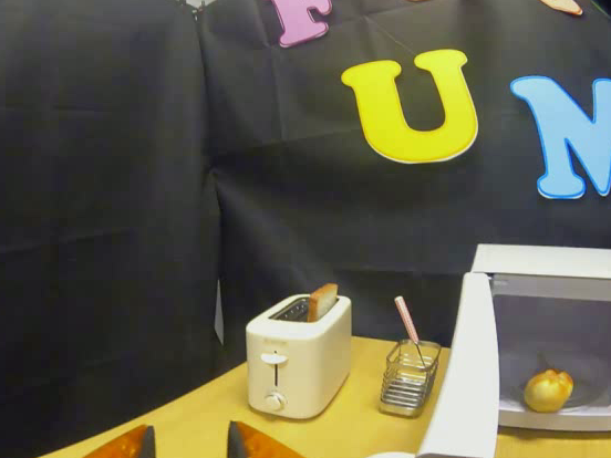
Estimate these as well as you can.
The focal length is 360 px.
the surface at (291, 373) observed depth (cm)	46
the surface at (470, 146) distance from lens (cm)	73
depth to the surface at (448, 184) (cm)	76
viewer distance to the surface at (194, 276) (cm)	94
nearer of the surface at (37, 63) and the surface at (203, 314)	surface at (37, 63)
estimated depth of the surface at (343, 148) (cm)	88
